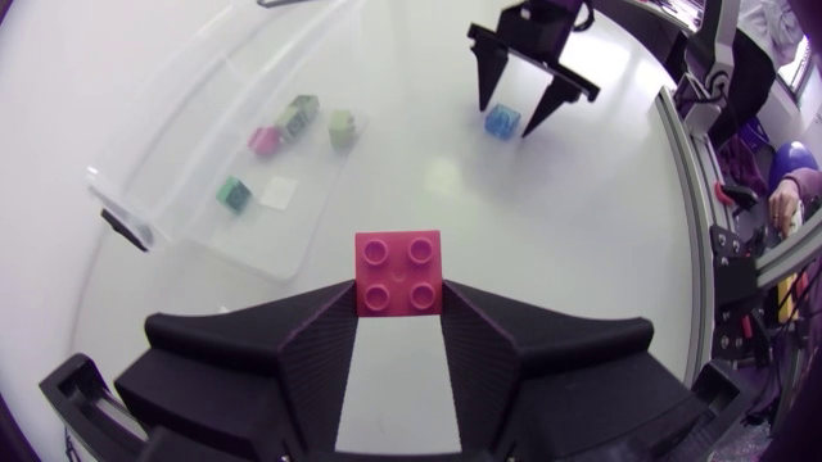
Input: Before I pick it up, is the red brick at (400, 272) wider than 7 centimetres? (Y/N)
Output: N
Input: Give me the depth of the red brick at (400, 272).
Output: 10.9 centimetres
